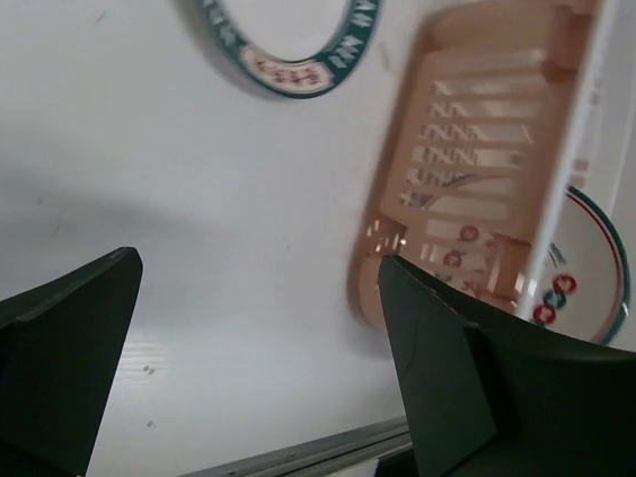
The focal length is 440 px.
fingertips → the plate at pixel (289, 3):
22.4 centimetres.
